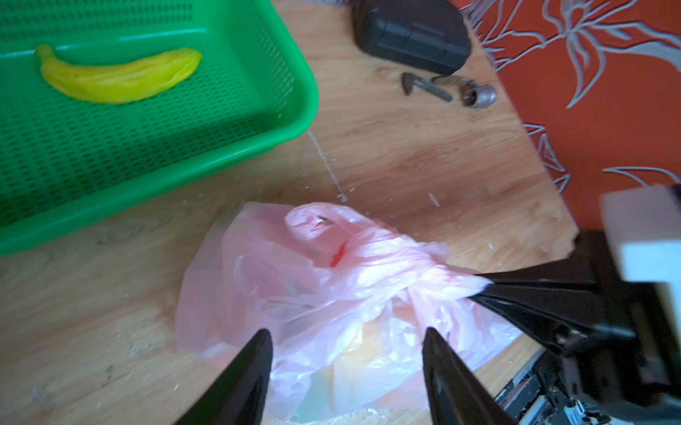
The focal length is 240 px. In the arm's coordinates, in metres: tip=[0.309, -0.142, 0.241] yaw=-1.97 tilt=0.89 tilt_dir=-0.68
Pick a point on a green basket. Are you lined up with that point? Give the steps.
Green basket: pixel (88, 158)
Going straight down, the gripper lands at: (313, 329)
Offset right in the picture ≈ -0.223 m
Offset up in the picture ≈ 0.155 m
Picture right, in the arm's axes = (cos(yaw), sin(yaw)) = (cos(-1.97), sin(-1.97)) = (-0.389, -0.921)
Picture up, in the arm's axes = (-sin(yaw), cos(yaw)) = (0.921, -0.389)
Move = offset right · picture right + offset up · picture up = -0.223 · (-0.389, -0.921) + 0.155 · (0.921, -0.389) = (0.230, 0.145) m
Goal = tip + move = (0.309, -0.142) + (0.230, 0.145) = (0.539, 0.003) m
Length of the move = √(0.230² + 0.145²) = 0.272 m
Lined up (within 0.02 m)? 0.272 ≥ 0.02, so no
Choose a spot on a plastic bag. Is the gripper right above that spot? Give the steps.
Plastic bag: pixel (346, 319)
Going straight down, the gripper lands at: (313, 329)
Offset right in the picture ≈ 0.020 m
Offset up in the picture ≈ 0.005 m
Picture right, in the arm's axes = (cos(yaw), sin(yaw)) = (cos(-1.97), sin(-1.97)) = (-0.389, -0.921)
Picture up, in the arm's axes = (-sin(yaw), cos(yaw)) = (0.921, -0.389)
Move = offset right · picture right + offset up · picture up = 0.020 · (-0.389, -0.921) + 0.005 · (0.921, -0.389) = (-0.003, -0.020) m
Goal = tip + move = (0.309, -0.142) + (-0.003, -0.020) = (0.306, -0.162) m
Length of the move = √((-0.003)² + (-0.020)²) = 0.02022 m
Lined up (within 0.02 m)? 0.02022 ≥ 0.02, so no
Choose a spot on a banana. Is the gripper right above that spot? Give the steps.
Banana: pixel (124, 83)
Going straight down, the gripper lands at: (313, 329)
Offset right in the picture ≈ -0.199 m
Offset up in the picture ≈ 0.230 m
Picture right, in the arm's axes = (cos(yaw), sin(yaw)) = (cos(-1.97), sin(-1.97)) = (-0.389, -0.921)
Picture up, in the arm's axes = (-sin(yaw), cos(yaw)) = (0.921, -0.389)
Move = offset right · picture right + offset up · picture up = -0.199 · (-0.389, -0.921) + 0.230 · (0.921, -0.389) = (0.289, 0.094) m
Goal = tip + move = (0.309, -0.142) + (0.289, 0.094) = (0.598, -0.048) m
Length of the move = √(0.289² + 0.094²) = 0.304 m
Lined up (within 0.02 m)? 0.304 ≥ 0.02, so no
